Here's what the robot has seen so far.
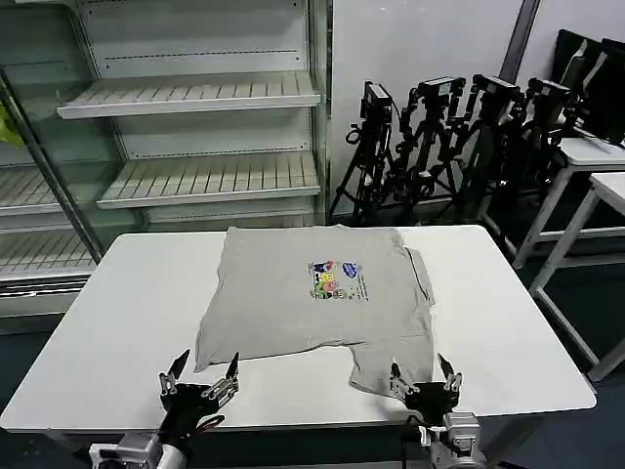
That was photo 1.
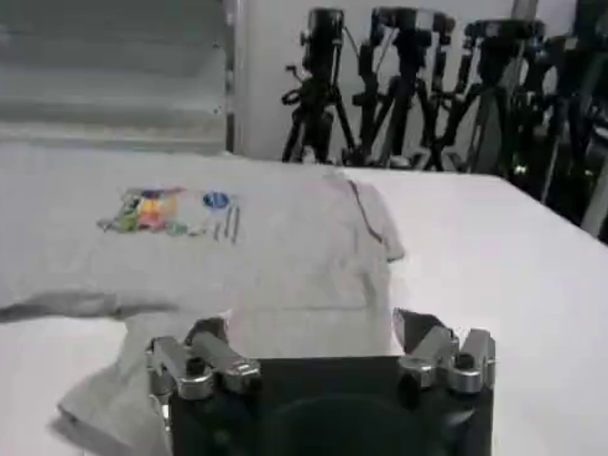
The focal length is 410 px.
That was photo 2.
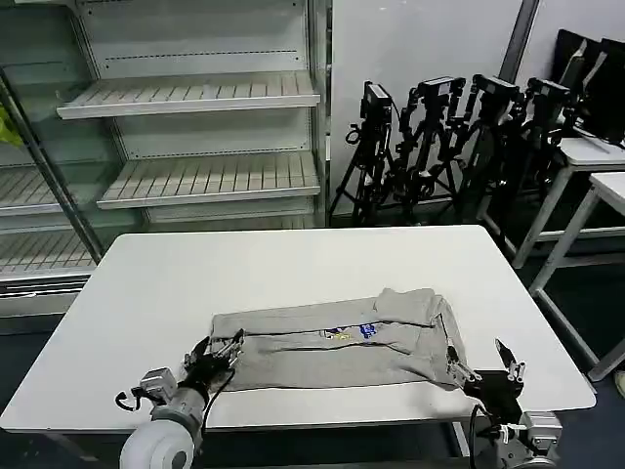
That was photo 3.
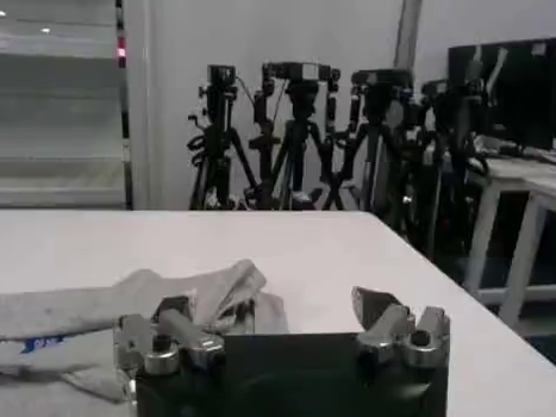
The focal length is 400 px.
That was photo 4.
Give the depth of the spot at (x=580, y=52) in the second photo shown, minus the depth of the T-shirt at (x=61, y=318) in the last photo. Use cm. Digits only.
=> 83.8
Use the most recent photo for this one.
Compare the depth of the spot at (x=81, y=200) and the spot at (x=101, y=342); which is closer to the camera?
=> spot at (x=101, y=342)
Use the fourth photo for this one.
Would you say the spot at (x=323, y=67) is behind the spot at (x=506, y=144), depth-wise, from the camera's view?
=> no
